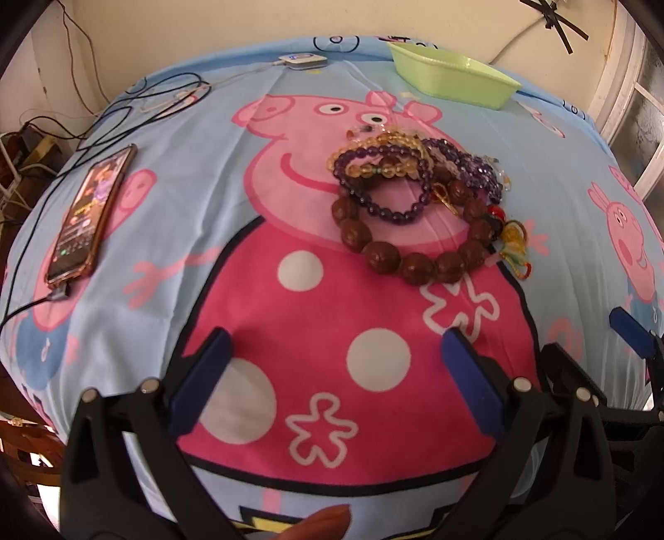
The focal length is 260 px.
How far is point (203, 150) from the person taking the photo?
18.6 centimetres

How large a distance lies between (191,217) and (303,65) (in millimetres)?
330

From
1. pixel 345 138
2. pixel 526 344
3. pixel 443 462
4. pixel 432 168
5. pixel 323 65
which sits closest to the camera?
pixel 443 462

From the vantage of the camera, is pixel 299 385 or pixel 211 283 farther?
pixel 211 283

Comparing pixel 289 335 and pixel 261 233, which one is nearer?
pixel 289 335

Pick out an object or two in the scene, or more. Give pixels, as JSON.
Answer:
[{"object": "phone", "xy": [89, 216]}]

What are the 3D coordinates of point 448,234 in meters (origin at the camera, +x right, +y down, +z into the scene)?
(0.067, -0.017, 0.140)

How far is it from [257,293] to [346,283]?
1.73 inches

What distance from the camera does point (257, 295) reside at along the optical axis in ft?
0.40

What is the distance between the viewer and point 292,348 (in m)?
0.11

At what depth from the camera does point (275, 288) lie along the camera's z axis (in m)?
0.12

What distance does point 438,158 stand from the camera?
159 mm

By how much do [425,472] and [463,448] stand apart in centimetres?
2.1

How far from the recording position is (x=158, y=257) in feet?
0.43

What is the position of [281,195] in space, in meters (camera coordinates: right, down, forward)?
(-0.034, -0.043, 0.156)

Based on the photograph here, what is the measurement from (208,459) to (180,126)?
0.30 meters

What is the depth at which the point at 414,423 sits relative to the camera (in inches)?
3.65

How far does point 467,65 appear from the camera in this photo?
304mm
